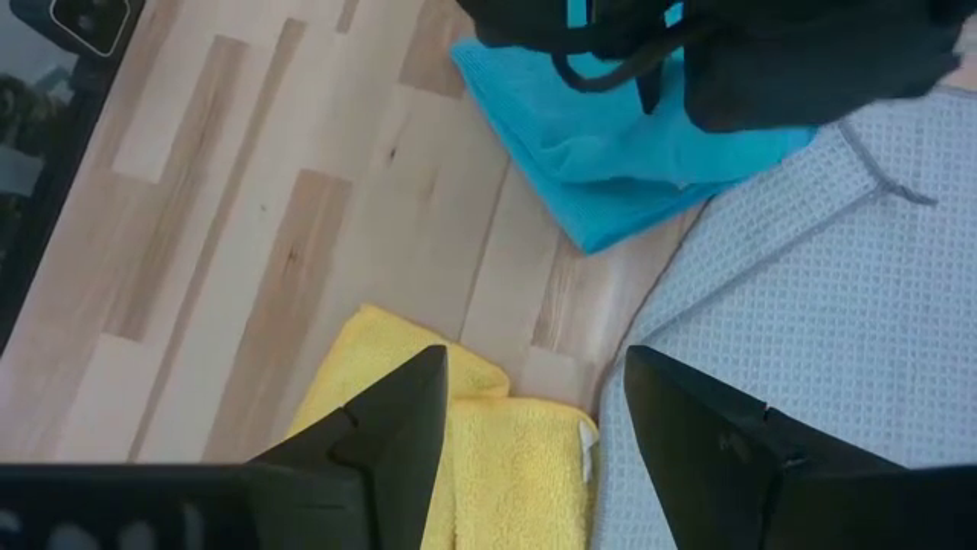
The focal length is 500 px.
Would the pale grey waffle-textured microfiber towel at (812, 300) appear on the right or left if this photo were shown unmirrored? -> right
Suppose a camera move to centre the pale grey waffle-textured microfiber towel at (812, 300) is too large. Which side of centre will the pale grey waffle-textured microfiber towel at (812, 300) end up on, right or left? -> left
